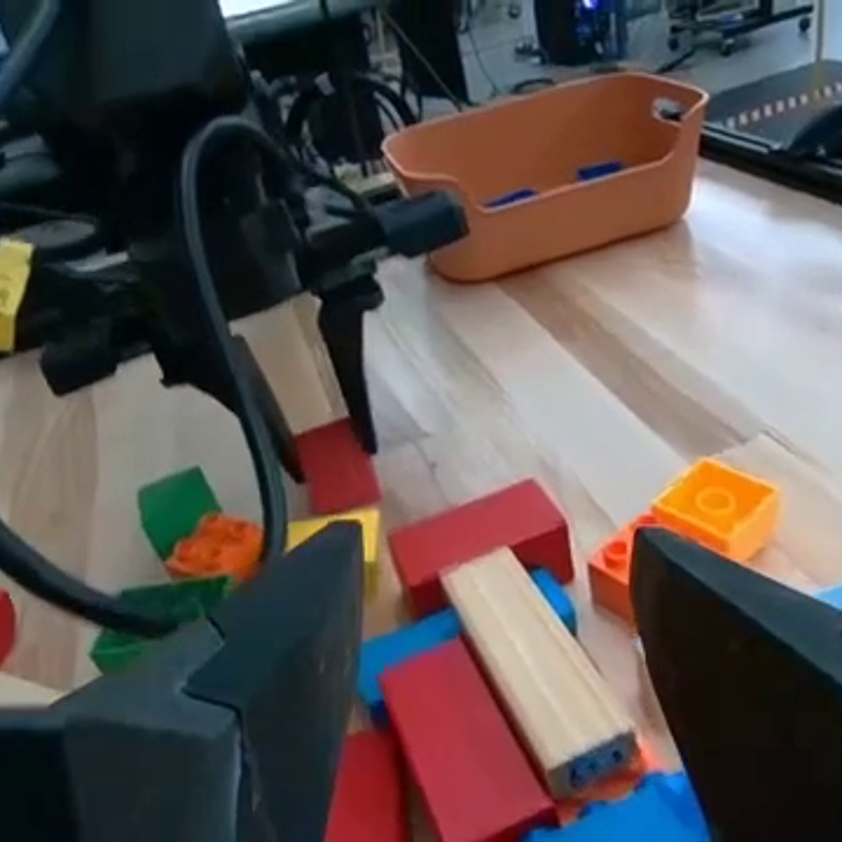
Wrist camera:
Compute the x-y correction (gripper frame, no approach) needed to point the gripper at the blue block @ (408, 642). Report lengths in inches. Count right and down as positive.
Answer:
(-0.8, 4.0)
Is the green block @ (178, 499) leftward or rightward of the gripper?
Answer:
left
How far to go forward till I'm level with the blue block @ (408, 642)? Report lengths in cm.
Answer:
11.7
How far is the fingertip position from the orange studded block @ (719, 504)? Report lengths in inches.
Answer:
7.3
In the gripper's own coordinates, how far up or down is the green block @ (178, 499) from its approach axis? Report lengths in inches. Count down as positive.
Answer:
3.5
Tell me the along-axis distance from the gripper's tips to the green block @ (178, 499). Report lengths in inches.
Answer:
7.9
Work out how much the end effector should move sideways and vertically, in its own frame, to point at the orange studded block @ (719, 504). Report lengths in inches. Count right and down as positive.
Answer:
(3.6, 2.6)
